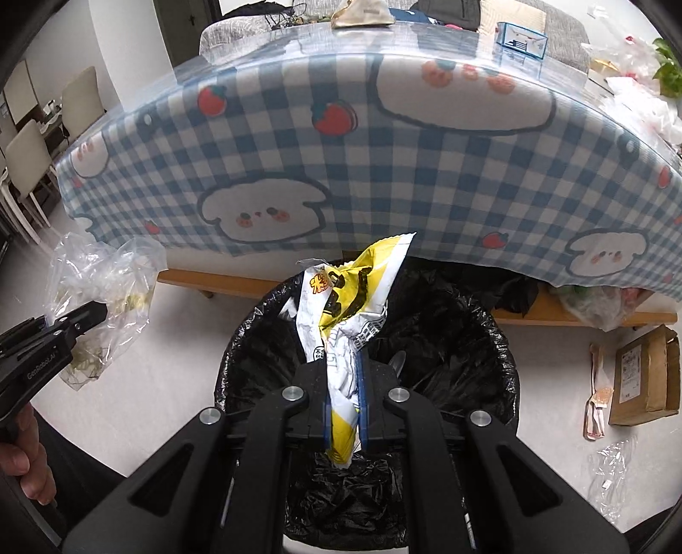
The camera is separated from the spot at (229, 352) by 23 cm.
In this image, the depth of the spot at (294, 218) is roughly 21 cm.
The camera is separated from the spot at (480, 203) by 17 cm.
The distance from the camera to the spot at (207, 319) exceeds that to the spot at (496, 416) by 37 cm.
